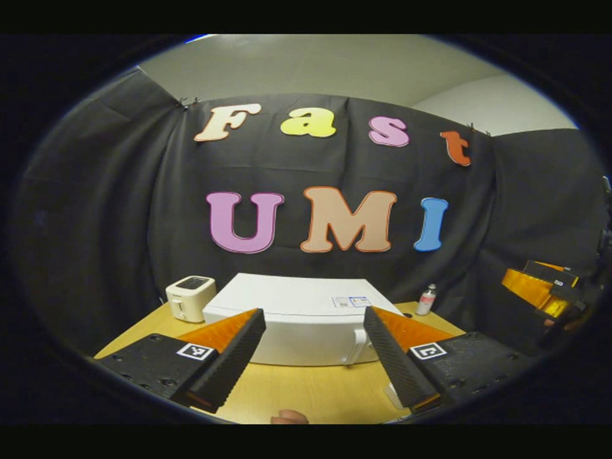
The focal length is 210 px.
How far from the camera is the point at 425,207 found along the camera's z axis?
0.692m

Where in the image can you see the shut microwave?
(301,319)

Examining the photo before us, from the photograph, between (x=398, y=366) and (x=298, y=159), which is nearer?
(x=398, y=366)

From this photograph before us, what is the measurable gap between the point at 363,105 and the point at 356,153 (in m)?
0.270

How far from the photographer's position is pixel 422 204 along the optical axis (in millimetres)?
713

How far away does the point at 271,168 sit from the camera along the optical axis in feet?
2.268

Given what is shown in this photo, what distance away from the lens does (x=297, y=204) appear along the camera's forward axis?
0.715 metres

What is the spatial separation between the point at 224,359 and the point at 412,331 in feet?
0.302

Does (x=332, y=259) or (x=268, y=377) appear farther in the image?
(x=332, y=259)

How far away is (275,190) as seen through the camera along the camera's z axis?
70.2cm

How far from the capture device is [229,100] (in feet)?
2.061

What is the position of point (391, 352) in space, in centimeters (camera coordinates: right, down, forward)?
(3.8, 6.4, 7.1)

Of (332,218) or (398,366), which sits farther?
(332,218)

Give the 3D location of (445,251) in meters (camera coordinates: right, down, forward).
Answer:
(0.563, 0.097, 0.676)

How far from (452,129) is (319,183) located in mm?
779

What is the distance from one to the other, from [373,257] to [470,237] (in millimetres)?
459

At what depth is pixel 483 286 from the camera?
0.598 m

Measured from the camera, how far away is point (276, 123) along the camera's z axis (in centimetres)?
66.2

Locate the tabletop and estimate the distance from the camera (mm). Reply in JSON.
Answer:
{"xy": [301, 389], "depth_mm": 268}
